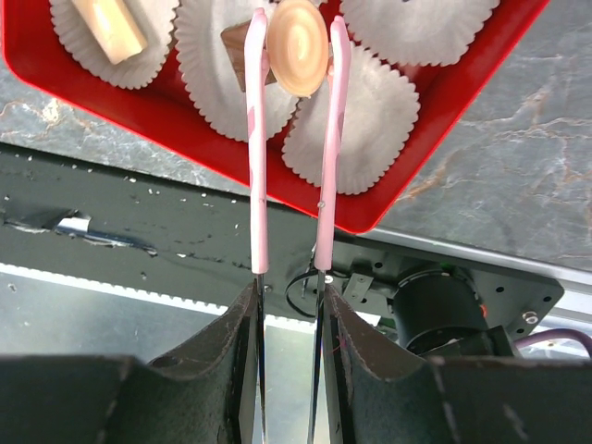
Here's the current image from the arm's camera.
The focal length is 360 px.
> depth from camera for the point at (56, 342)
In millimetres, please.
385 millimeters.
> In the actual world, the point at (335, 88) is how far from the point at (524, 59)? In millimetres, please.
142 millimeters.
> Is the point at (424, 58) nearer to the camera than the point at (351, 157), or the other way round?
The point at (424, 58).
